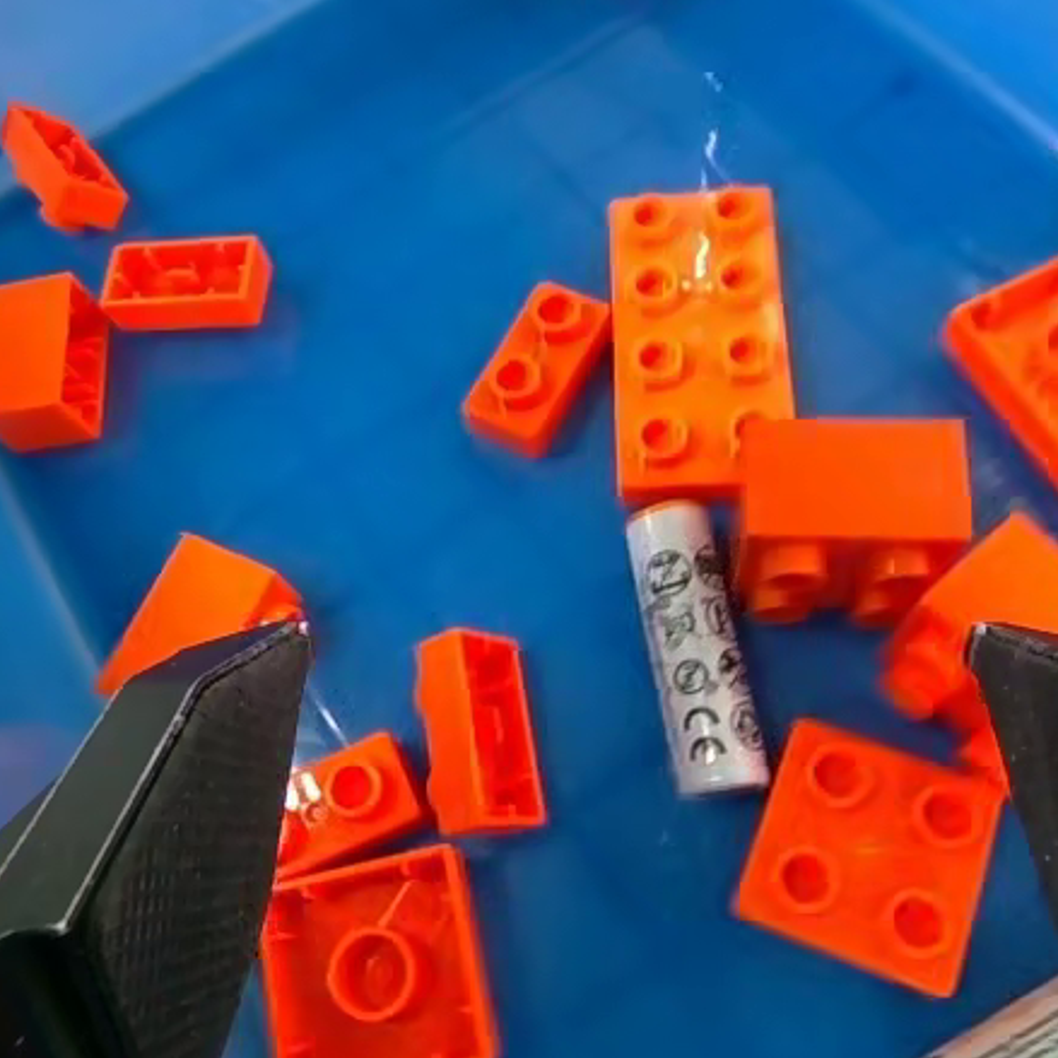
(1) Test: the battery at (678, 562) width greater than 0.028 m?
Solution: no
